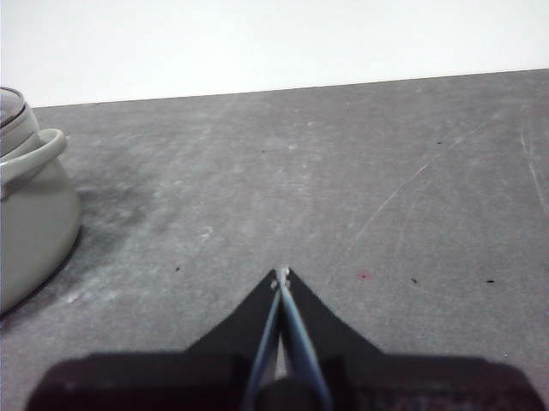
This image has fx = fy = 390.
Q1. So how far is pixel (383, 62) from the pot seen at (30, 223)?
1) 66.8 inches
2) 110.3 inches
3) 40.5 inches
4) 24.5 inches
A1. 4)

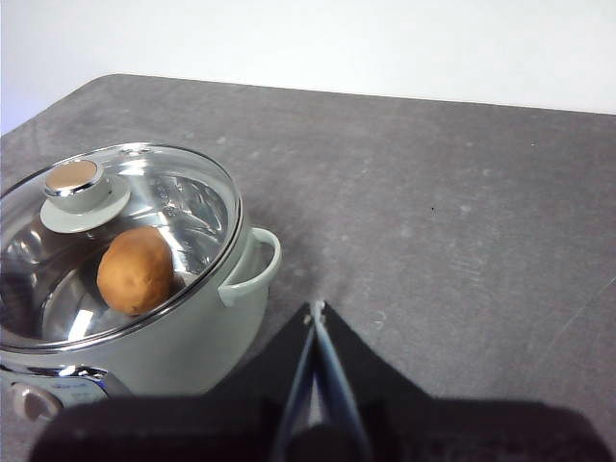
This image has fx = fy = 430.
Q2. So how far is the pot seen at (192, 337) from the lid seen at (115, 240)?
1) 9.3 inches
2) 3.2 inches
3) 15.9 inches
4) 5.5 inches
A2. 4)

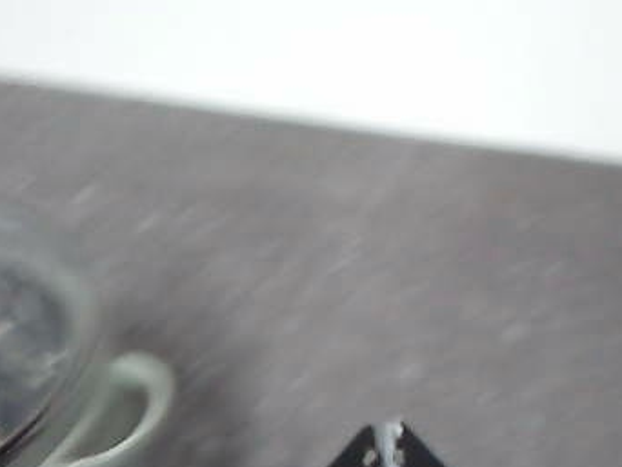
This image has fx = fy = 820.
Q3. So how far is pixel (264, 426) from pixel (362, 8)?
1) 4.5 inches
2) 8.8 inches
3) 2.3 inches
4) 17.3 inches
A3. 4)

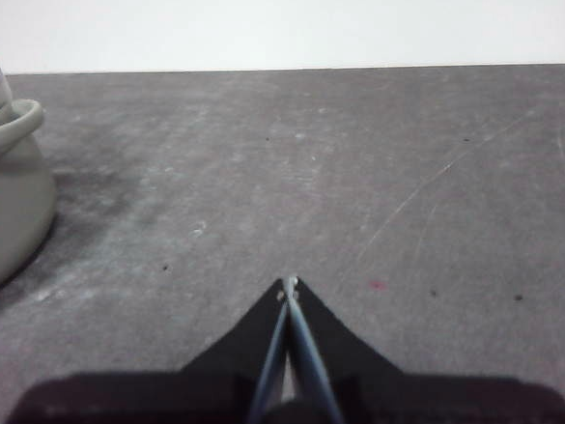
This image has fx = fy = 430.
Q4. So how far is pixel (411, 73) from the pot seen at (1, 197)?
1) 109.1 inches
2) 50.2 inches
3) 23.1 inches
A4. 3)

